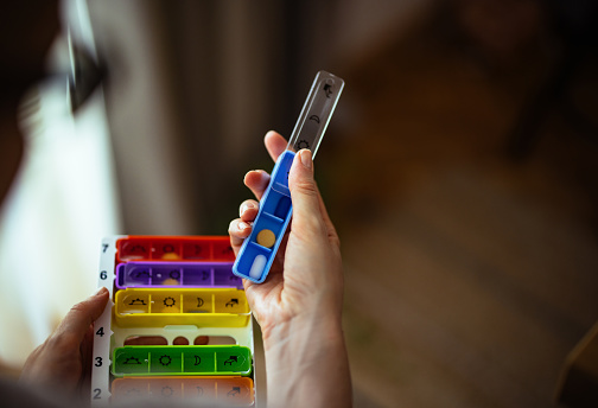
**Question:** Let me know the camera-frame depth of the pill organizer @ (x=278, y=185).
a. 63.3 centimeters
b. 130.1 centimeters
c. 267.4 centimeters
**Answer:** a.

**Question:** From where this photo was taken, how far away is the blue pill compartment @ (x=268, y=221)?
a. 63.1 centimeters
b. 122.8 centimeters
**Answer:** a.

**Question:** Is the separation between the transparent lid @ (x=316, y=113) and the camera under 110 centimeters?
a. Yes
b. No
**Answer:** a.

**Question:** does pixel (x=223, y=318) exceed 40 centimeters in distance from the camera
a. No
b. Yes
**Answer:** b.

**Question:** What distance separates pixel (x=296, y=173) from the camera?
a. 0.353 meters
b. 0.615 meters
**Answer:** b.

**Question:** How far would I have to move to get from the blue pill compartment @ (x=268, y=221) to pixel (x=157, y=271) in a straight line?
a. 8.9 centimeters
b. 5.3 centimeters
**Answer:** a.

